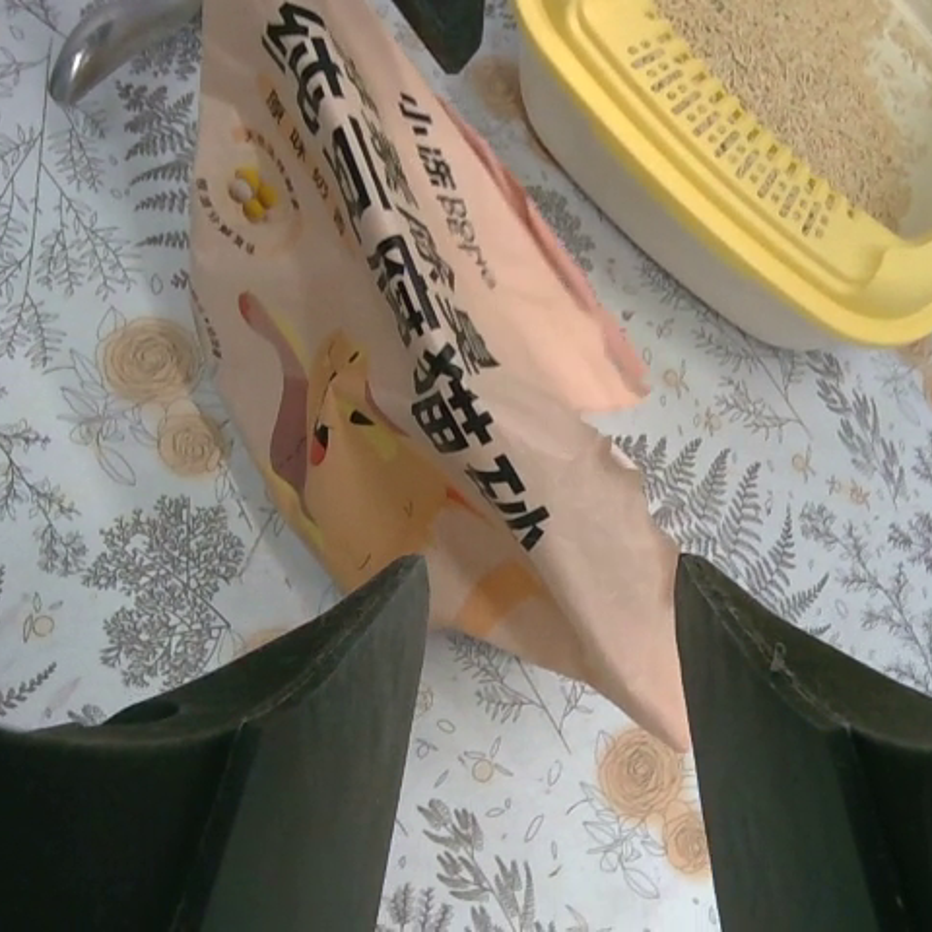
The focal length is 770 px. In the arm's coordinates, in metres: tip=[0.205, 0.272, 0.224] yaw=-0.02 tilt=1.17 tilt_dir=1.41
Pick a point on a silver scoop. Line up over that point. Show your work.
Silver scoop: pixel (119, 39)
Going straight down, the gripper lands at: (443, 621)
Gap right in the image ~ -0.139 m
Gap up in the image ~ 0.233 m
Image right, in the arm's axes = (cos(yaw), sin(yaw)) = (cos(-0.02), sin(-0.02)) = (1.000, -0.020)
Image up, in the arm's axes = (-sin(yaw), cos(yaw)) = (0.020, 1.000)
Move = gap right * image right + gap up * image up = -0.139 * (1.000, -0.020) + 0.233 * (0.020, 1.000) = (-0.134, 0.236) m
Goal = tip + move = (0.205, 0.272) + (-0.134, 0.236) = (0.071, 0.508) m
Length of the move = sqrt((-0.134)**2 + 0.236**2) = 0.271 m
Lined up already (within 0.02 m)? 0.271 >= 0.02, so no
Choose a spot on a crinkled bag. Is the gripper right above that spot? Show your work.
Crinkled bag: pixel (412, 348)
Going straight down, the gripper lands at: (443, 621)
Gap right in the image ~ -0.025 m
Gap up in the image ~ 0.062 m
Image right, in the arm's axes = (cos(yaw), sin(yaw)) = (cos(-0.02), sin(-0.02)) = (1.000, -0.020)
Image up, in the arm's axes = (-sin(yaw), cos(yaw)) = (0.020, 1.000)
Move = gap right * image right + gap up * image up = -0.025 * (1.000, -0.020) + 0.062 * (0.020, 1.000) = (-0.024, 0.062) m
Goal = tip + move = (0.205, 0.272) + (-0.024, 0.062) = (0.181, 0.334) m
Length of the move = sqrt((-0.024)**2 + 0.062**2) = 0.066 m
Lined up (within 0.02 m)? 0.066 >= 0.02, so no
